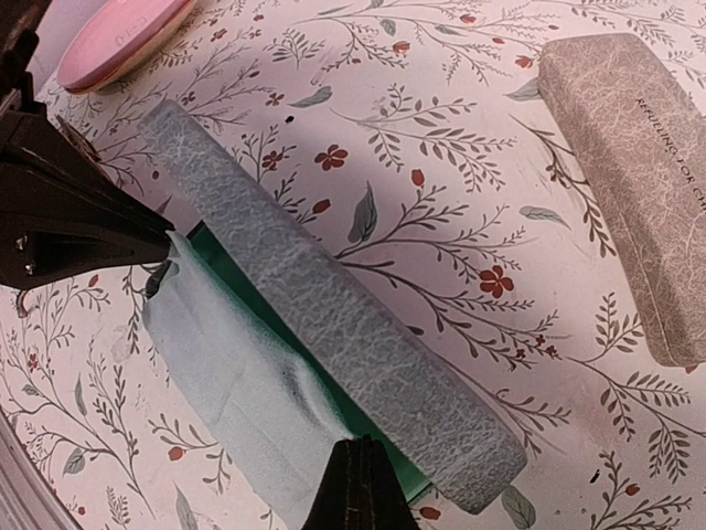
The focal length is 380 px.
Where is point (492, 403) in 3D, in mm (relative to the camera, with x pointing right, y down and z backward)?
(54, 56, -135)

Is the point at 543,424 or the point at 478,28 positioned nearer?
the point at 543,424

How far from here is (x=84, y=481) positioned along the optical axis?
0.545 ft

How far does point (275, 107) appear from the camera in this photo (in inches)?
8.61

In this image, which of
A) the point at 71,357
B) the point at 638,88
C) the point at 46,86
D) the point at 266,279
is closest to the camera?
the point at 266,279

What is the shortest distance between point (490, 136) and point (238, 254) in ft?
0.471

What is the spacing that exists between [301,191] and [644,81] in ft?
0.598

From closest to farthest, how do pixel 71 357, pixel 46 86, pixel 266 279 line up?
pixel 266 279 → pixel 71 357 → pixel 46 86

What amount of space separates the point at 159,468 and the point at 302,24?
1.010 feet

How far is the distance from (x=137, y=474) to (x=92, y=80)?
0.325 m

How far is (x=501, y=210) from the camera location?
160 mm

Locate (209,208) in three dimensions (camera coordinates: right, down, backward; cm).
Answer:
(-3.8, -1.4, -9.3)

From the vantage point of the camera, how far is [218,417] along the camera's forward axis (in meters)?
0.144

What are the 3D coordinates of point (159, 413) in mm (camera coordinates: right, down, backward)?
(-103, 79, -169)

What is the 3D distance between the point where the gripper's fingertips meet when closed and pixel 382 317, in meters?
0.046

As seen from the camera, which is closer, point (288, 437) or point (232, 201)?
point (232, 201)

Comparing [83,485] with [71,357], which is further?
[71,357]

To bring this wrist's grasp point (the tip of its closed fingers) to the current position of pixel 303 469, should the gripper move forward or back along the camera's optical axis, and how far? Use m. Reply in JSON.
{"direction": "forward", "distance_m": 0.032}

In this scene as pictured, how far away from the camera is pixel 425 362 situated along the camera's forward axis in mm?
69

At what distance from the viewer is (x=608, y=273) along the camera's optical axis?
138mm

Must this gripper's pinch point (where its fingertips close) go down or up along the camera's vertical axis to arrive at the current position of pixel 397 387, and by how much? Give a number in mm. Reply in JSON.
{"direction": "up", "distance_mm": 29}

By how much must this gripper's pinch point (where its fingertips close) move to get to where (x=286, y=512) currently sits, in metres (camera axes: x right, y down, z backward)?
(-0.030, 0.053, -0.040)

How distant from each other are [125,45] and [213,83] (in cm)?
11.0

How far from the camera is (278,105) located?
0.717 ft

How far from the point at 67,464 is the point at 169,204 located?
0.619ft

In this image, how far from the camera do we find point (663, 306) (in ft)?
0.353

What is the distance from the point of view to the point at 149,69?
11.41 inches
